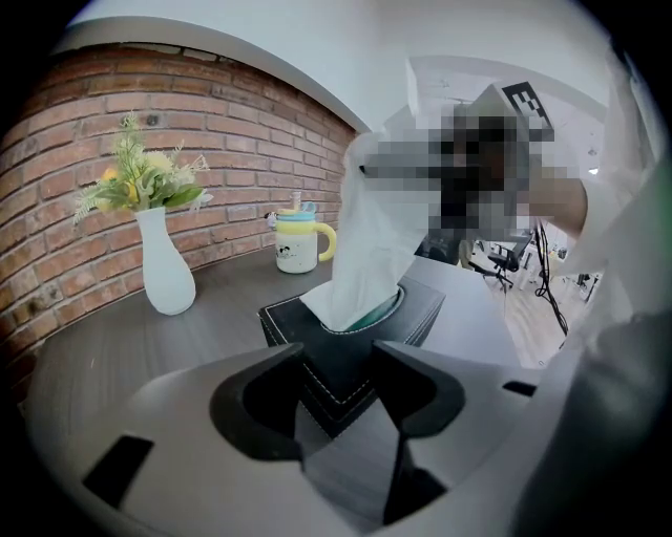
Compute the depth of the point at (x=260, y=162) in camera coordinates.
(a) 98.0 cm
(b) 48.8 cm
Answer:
b
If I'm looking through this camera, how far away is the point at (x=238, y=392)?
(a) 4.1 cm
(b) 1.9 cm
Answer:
a
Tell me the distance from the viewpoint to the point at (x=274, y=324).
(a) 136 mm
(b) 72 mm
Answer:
a
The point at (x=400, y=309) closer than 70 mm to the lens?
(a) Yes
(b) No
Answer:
b
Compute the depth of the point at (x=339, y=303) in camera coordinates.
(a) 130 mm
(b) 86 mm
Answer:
a
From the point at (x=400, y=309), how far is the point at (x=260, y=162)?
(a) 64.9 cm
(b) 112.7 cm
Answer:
a
